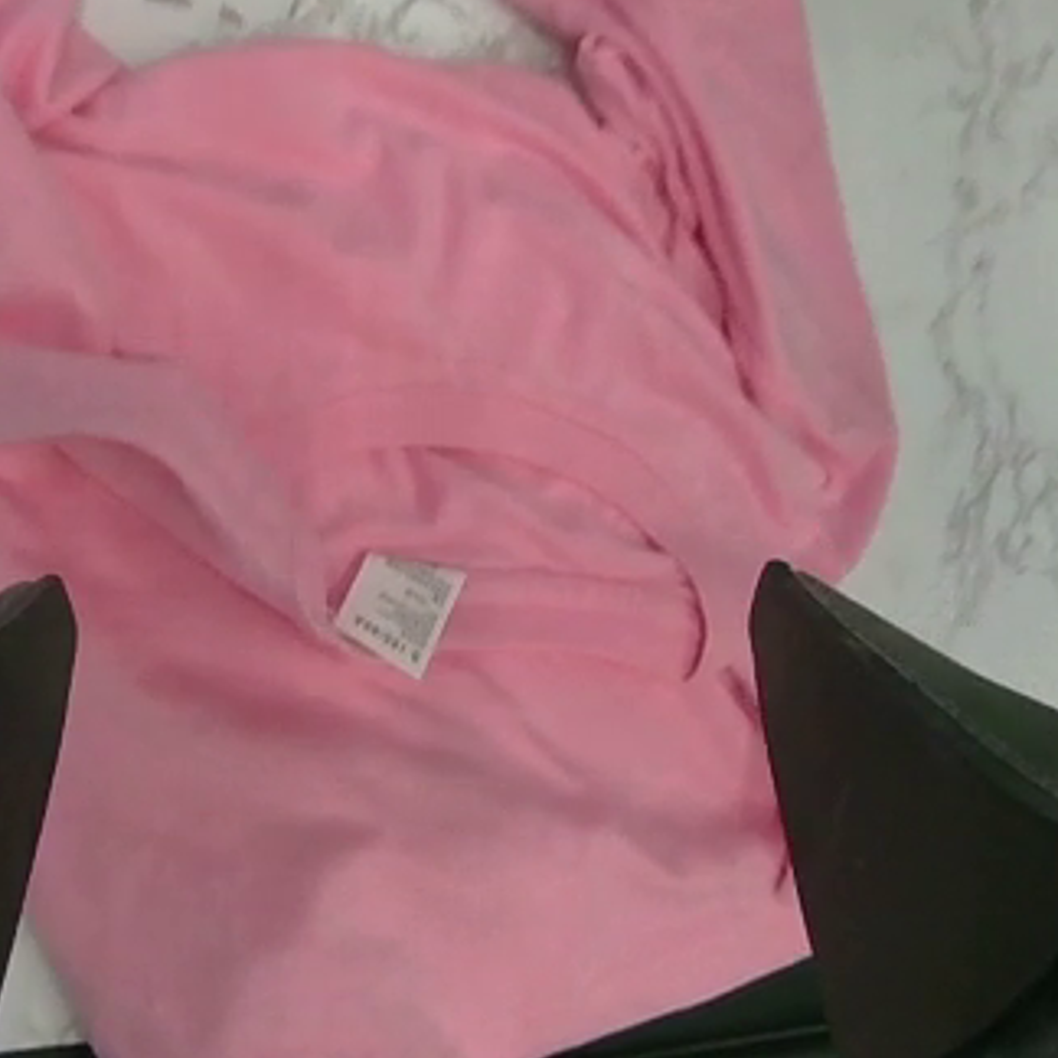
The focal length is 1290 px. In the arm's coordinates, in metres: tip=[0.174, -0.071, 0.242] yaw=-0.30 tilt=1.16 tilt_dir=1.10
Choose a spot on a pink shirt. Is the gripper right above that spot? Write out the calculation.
Pink shirt: at (403, 638)
Spot straight below the gripper: (109, 705)
Gap right in the image ≈ 0.082 m
Gap up in the image ≈ 0.021 m
Image right, in the arm's axes = (cos(yaw), sin(yaw)) = (cos(-0.30), sin(-0.30)) = (0.955, -0.296)
Image up, in the arm's axes = (-sin(yaw), cos(yaw)) = (0.296, 0.955)
Move = gap right * image right + gap up * image up = 0.082 * (0.955, -0.296) + 0.021 * (0.296, 0.955) = (0.085, -0.004) m
New position = tip + move = (0.174, -0.071) + (0.085, -0.004) = (0.259, -0.075) m
Length of the move = sqrt(0.085^2 + (-0.004)^2) = 0.085 m
Lined up (within 0.02 m)? 0.085 >= 0.02, so no
